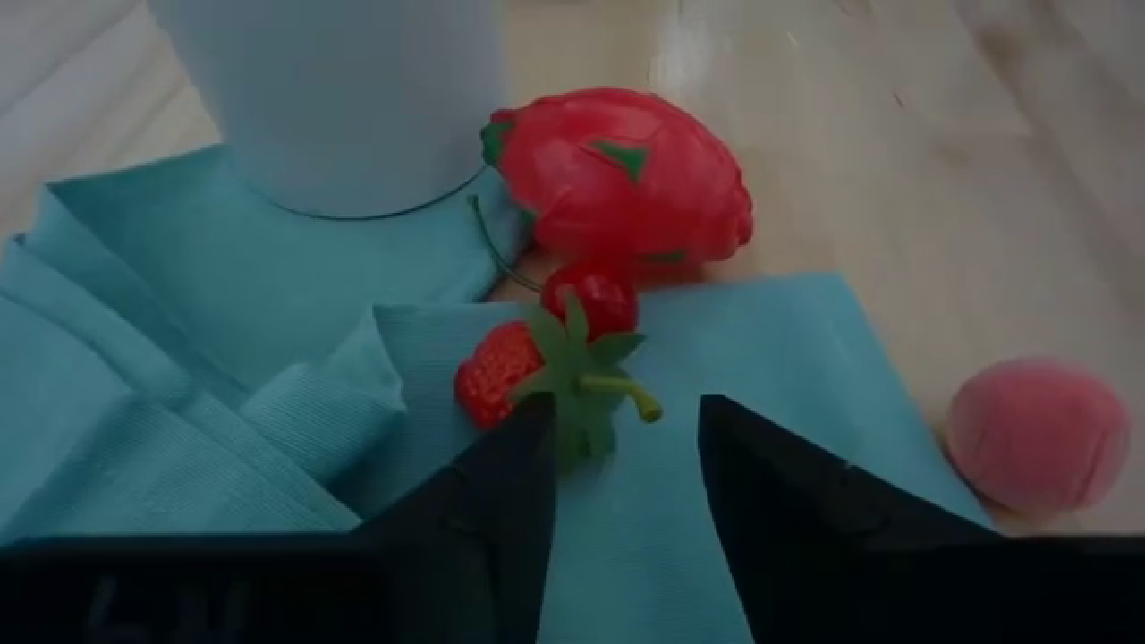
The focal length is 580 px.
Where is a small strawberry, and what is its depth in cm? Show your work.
Pixel: (519, 365)
Endpoints: (517, 323), (610, 451)
Apparent span = √((610 - 517)² + (451 - 323)²) = 158 px
Real span ≈ 3.7 cm
Distance from the camera = focal length × real span / apparent span = 580 × 3.7 / 158 = 13.6 cm
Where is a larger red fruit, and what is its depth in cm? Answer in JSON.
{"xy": [616, 176], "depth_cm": 14.0}
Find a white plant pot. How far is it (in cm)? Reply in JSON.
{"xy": [331, 99], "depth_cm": 15.1}
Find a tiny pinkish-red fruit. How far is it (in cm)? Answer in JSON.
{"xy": [1036, 435], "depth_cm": 11.9}
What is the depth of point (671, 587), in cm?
11.9
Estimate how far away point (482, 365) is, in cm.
13.3
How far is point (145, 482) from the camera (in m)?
0.102
